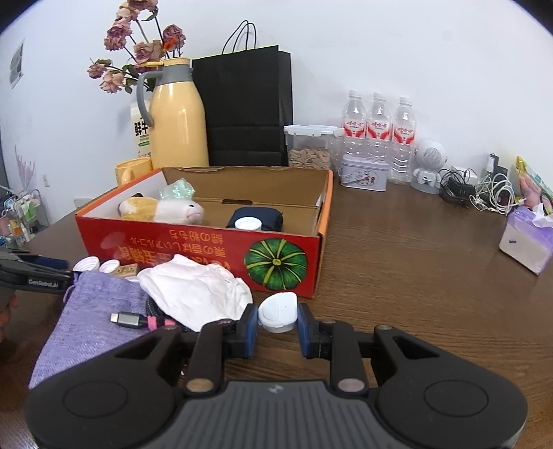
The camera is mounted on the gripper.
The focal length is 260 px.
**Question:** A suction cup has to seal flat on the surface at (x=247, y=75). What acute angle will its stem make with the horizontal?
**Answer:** 2 deg

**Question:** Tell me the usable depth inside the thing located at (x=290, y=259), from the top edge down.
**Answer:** 7.0 cm

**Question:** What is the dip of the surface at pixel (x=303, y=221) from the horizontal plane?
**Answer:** 2 deg

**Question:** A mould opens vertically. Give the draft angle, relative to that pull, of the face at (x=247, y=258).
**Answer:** 2 deg

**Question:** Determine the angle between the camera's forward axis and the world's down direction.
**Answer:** 64 deg

